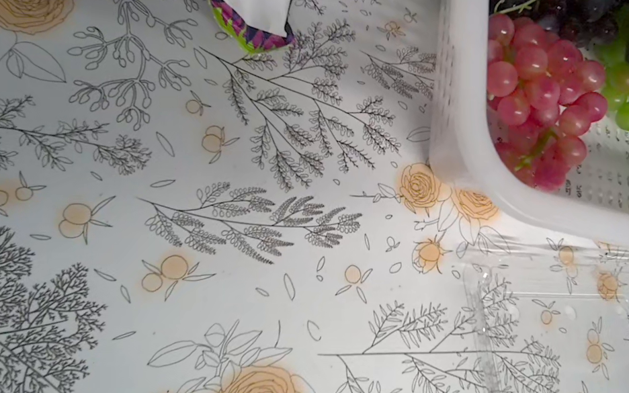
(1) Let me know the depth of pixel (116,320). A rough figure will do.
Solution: 0.22 m.
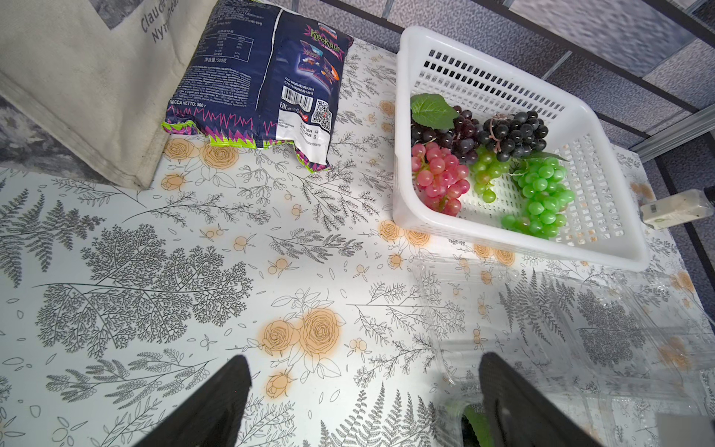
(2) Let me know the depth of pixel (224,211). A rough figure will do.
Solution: 0.27 m.
